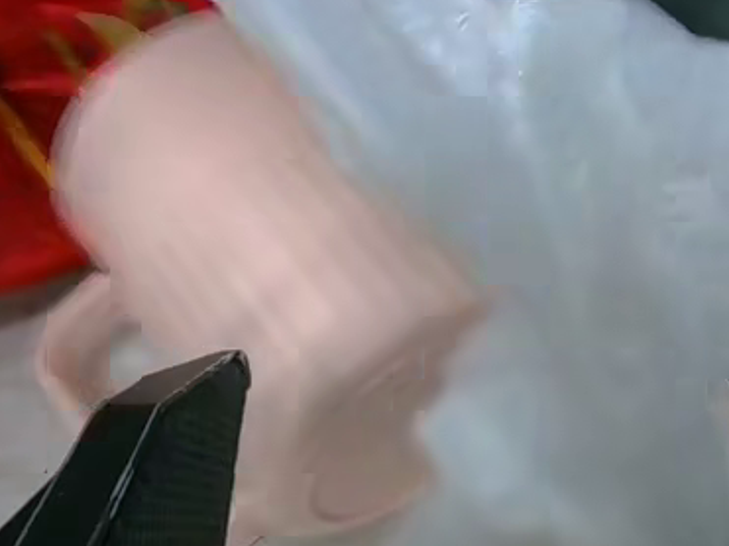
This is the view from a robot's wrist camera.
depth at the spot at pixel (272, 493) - 13.4 centimetres
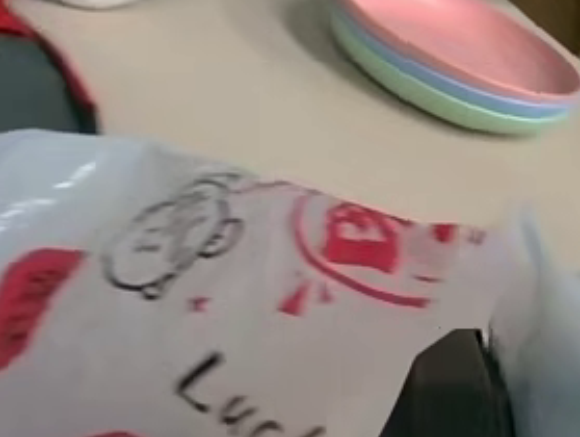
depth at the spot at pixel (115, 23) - 50.9 centimetres
